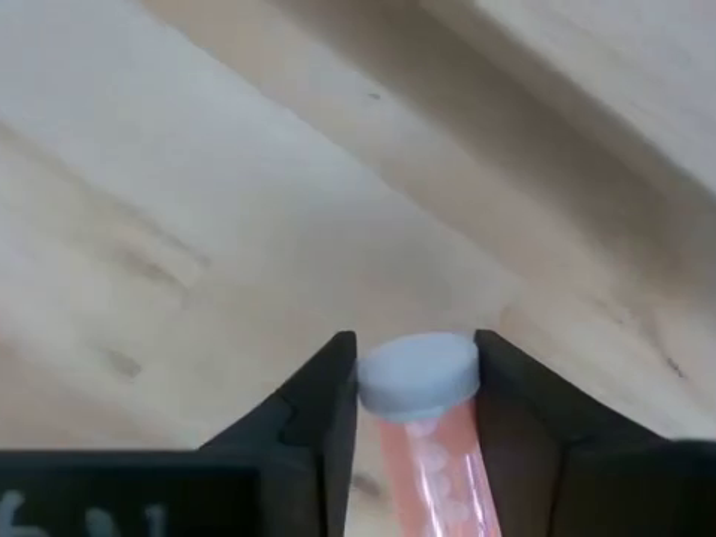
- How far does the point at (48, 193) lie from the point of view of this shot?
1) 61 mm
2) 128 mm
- 2
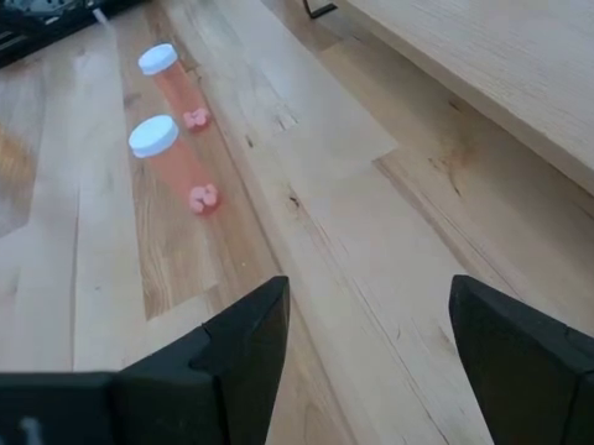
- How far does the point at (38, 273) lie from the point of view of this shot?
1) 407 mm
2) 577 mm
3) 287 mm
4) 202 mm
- 3
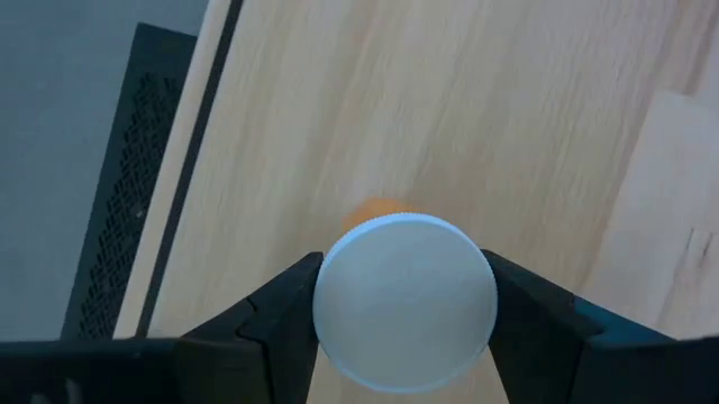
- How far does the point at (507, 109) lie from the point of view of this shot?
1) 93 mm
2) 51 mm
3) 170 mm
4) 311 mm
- 3
